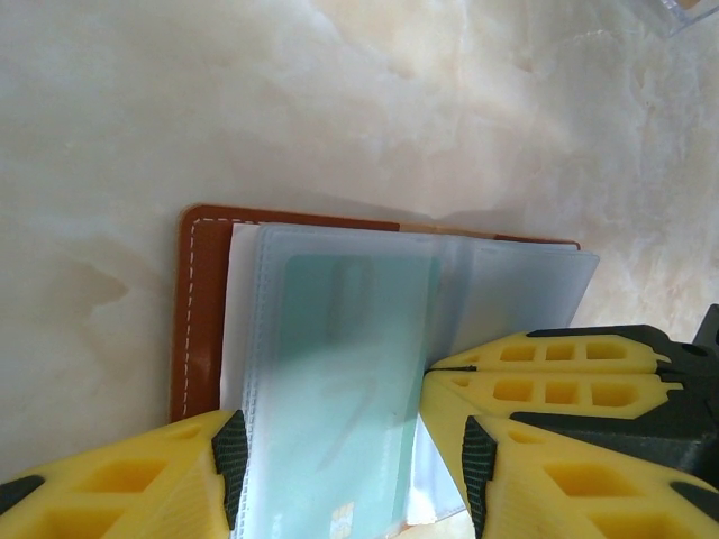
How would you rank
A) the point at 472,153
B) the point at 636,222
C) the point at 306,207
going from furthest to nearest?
1. the point at 636,222
2. the point at 472,153
3. the point at 306,207

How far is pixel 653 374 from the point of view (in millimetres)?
110

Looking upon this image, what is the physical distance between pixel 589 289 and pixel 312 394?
155 mm

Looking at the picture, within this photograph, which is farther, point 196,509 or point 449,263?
point 449,263

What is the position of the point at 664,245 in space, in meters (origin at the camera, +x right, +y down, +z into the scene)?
(0.176, -0.016, 0.246)

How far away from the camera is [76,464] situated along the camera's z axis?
0.220 ft

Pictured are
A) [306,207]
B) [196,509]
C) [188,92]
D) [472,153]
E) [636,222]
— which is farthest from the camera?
[636,222]

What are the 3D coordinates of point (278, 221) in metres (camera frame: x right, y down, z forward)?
(-0.018, -0.012, 0.105)

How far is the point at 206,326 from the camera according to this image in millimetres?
96

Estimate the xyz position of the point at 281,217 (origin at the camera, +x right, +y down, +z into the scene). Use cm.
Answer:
(-1.7, -1.3, 10.5)

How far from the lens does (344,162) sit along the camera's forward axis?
0.114 m

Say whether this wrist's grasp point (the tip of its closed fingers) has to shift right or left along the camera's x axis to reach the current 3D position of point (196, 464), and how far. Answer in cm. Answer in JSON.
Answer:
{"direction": "left", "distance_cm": 2.5}

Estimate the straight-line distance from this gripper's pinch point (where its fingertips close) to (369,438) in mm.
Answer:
30

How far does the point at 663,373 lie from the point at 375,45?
11.1 cm

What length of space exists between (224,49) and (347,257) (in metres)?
0.052

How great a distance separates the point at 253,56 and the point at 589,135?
0.478 feet

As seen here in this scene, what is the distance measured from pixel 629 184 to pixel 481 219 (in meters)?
0.109

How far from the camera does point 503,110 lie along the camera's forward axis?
0.479ft

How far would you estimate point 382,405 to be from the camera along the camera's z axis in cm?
12.3

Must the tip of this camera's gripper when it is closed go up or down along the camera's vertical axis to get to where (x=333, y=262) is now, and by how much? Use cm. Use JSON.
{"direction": "up", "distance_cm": 3.7}

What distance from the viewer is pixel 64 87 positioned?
0.252 feet

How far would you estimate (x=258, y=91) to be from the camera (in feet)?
0.319

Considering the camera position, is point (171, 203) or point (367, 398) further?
point (367, 398)

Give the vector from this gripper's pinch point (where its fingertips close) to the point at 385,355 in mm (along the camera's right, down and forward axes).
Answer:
(8, -12, 26)

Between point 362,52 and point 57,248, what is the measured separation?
82 mm

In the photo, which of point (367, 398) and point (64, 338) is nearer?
point (64, 338)

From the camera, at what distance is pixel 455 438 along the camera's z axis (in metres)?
0.118
